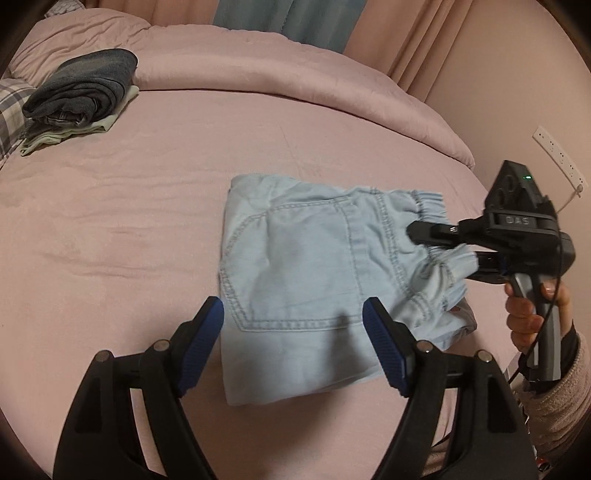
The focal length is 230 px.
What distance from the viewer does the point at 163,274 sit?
0.165m

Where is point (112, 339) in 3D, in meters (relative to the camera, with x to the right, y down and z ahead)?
(-0.142, 0.077, 0.121)

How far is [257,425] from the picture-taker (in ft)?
0.407

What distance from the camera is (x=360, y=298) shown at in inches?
6.17

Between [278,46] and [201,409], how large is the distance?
987mm

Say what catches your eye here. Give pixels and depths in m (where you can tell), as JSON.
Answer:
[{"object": "gathered elastic waistband", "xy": [447, 270], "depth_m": 0.149}, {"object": "wall", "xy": [517, 92]}]

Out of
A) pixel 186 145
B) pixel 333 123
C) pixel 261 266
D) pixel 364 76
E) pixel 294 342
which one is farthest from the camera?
pixel 364 76

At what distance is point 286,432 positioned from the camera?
0.413 ft

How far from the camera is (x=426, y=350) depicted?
0.066 meters

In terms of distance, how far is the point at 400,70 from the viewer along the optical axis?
3.446 ft

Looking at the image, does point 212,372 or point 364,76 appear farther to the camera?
point 364,76

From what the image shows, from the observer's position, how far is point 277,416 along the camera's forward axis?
0.433 feet

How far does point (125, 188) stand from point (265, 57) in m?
0.441

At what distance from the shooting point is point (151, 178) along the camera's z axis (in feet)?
0.684

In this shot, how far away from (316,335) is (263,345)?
0.115ft

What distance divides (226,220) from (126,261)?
0.331 feet

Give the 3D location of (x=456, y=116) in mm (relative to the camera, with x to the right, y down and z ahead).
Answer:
(1009, -773, 981)

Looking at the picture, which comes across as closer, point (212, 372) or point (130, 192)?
point (212, 372)
